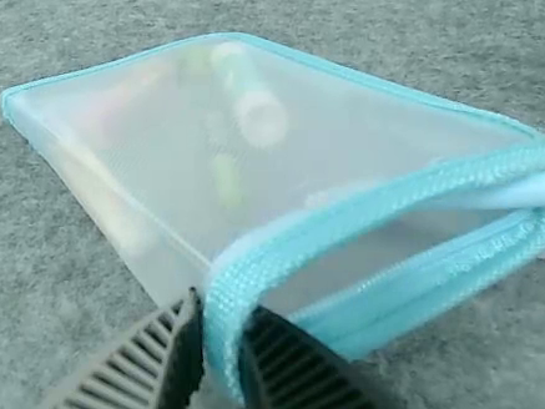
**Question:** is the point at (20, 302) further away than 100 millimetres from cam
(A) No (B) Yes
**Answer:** (B) Yes

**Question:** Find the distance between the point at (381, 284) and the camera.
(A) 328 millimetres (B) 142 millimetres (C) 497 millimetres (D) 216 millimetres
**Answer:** (B) 142 millimetres

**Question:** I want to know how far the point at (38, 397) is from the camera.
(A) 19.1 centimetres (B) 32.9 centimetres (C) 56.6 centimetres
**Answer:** (A) 19.1 centimetres

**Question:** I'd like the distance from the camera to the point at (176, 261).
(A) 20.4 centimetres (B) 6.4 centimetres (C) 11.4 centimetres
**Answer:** (A) 20.4 centimetres

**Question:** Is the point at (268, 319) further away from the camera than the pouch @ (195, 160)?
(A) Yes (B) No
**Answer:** (B) No

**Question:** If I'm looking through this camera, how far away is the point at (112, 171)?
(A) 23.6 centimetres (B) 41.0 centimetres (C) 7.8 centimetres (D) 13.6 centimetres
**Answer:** (A) 23.6 centimetres

